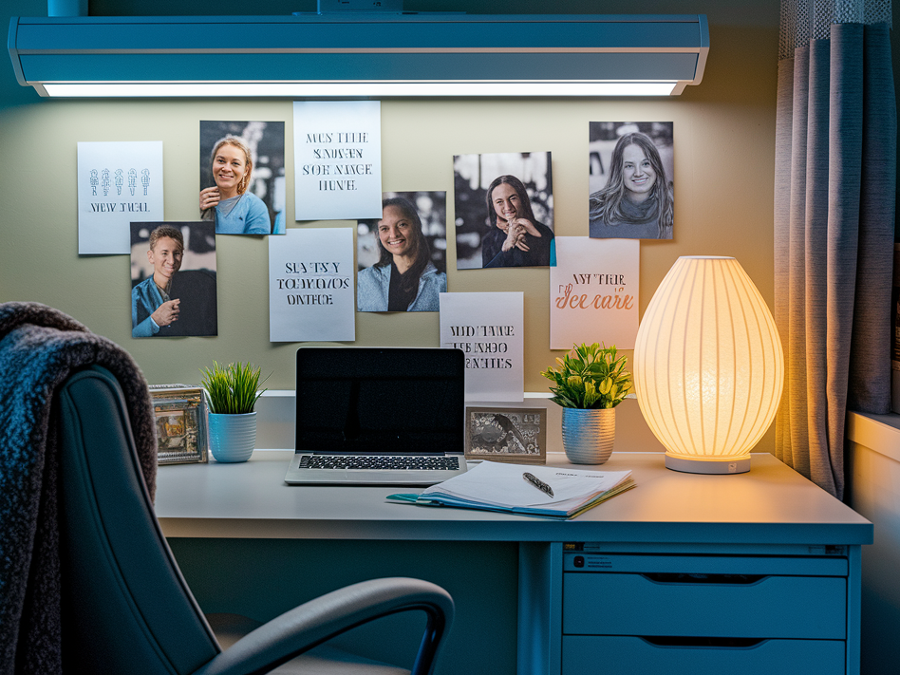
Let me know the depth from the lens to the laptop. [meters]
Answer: ~1.95 m.
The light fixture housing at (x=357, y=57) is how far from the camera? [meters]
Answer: ~1.84 m.
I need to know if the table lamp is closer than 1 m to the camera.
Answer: No.
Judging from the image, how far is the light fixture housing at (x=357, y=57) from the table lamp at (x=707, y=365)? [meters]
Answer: ~0.80 m.
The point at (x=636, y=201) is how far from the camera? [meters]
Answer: ~2.05 m.
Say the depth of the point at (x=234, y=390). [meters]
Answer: ~1.96 m.
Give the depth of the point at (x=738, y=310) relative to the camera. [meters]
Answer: ~1.83 m.
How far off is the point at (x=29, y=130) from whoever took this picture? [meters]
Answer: ~2.07 m.
